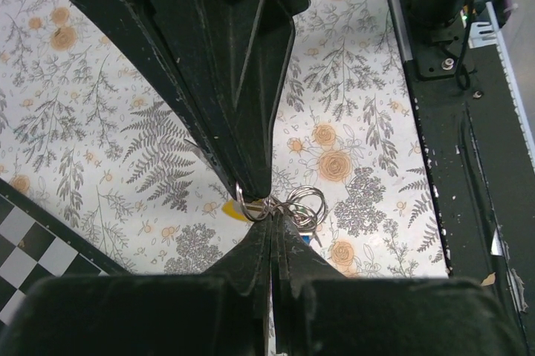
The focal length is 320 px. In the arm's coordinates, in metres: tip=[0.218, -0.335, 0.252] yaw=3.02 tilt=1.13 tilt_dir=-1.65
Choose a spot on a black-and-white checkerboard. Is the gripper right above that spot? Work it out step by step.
Black-and-white checkerboard: pixel (24, 248)
Where the gripper would land: (295, 248)
Gap right in the image ≈ -0.325 m
Gap up in the image ≈ -0.003 m
Image right, in the arm's axes = (cos(yaw), sin(yaw)) = (cos(3.02), sin(3.02)) = (-0.993, 0.121)
Image up, in the arm's axes = (-sin(yaw), cos(yaw)) = (-0.121, -0.993)
Move = gap right × image right + gap up × image up = -0.325 × (-0.993, 0.121) + (-0.003) × (-0.121, -0.993) = (0.323, -0.036) m
New position = tip + move = (0.218, -0.335) + (0.323, -0.036) = (0.541, -0.371) m
Distance to move = √(0.323² + (-0.036)²) = 0.325 m
Lined up (within 0.02 m)? 0.325 ≥ 0.02, so no
